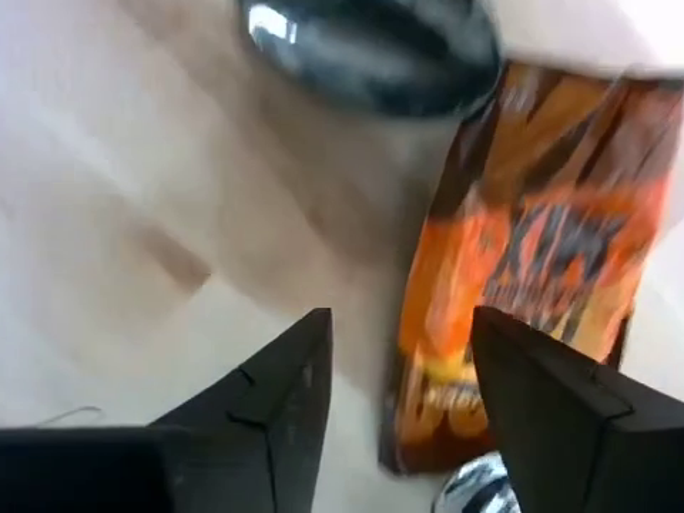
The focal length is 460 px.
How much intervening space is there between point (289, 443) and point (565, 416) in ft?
0.142

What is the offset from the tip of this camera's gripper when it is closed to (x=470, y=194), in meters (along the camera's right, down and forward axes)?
(0.014, -0.033, 0.002)

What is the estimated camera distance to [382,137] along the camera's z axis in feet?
0.416

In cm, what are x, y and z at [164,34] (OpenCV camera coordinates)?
(-4.4, -5.5, 11.6)

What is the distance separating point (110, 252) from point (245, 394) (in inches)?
3.03

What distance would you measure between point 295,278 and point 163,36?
0.229 feet

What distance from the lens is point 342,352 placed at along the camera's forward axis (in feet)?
0.454

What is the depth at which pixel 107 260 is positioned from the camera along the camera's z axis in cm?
12.6

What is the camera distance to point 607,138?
10.8 cm

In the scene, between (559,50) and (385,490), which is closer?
(559,50)

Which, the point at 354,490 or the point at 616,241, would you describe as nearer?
the point at 616,241

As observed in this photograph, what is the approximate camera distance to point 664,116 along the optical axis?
107 millimetres

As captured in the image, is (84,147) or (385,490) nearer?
(84,147)

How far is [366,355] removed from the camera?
139 millimetres

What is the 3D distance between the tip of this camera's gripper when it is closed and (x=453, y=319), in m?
0.017

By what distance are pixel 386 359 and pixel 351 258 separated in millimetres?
33

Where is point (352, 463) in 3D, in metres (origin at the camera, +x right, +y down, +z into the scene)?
(0.004, 0.065, 0.146)

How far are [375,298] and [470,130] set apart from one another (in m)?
0.054

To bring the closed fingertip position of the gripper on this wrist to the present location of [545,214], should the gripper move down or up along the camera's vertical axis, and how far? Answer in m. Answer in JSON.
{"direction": "up", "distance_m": 0.028}

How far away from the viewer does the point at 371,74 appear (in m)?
0.110

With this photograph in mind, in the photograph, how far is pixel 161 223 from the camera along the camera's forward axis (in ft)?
0.411

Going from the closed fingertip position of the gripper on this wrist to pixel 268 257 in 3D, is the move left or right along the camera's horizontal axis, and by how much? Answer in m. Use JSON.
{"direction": "left", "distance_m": 0.037}

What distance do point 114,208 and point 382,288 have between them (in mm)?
75

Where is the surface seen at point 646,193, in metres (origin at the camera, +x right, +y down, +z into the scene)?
(0.075, -0.016, 0.110)

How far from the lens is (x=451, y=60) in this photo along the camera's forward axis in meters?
0.106
